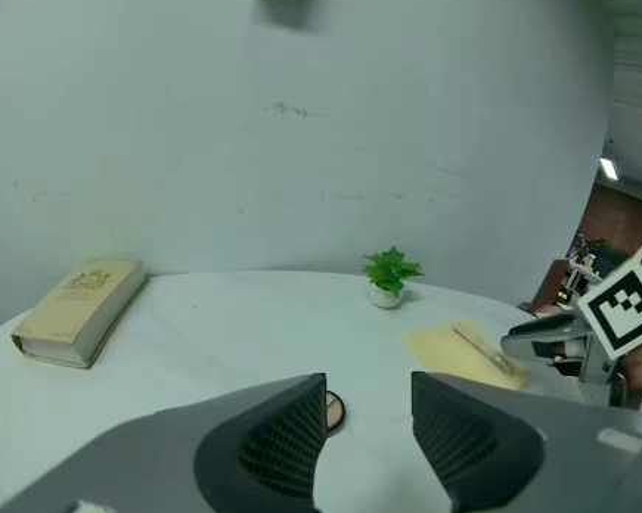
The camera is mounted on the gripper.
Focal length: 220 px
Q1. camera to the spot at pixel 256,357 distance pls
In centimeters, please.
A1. 27.8 centimeters

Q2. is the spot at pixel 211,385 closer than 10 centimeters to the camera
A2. nope

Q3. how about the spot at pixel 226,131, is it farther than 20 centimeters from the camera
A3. yep

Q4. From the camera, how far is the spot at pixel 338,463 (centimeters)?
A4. 16.1 centimeters

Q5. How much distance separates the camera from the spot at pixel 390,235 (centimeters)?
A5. 53.4 centimeters

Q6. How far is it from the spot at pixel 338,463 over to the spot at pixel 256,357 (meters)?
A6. 0.163 meters

